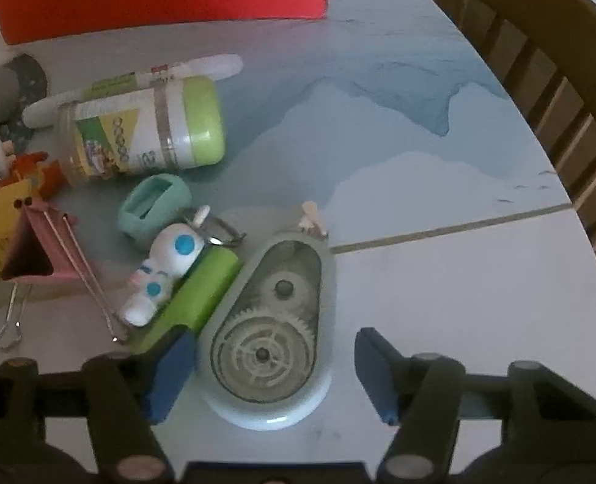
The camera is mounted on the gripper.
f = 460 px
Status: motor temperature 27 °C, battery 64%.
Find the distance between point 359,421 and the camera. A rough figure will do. 16 cm
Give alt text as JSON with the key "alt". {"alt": "Open gripper above a cluttered table of stationery and small items"}
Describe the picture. A robot gripper is open over a table scattered with small items, including a correction-tape dispenser, a jar with a green lid and a pink binder clip.
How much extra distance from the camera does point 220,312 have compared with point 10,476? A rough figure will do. 12 cm
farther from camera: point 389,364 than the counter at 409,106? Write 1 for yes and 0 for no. 0
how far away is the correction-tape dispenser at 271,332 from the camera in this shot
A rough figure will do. 17 cm
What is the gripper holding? The gripper doesn't appear to be holding anything.
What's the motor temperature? 27 °C
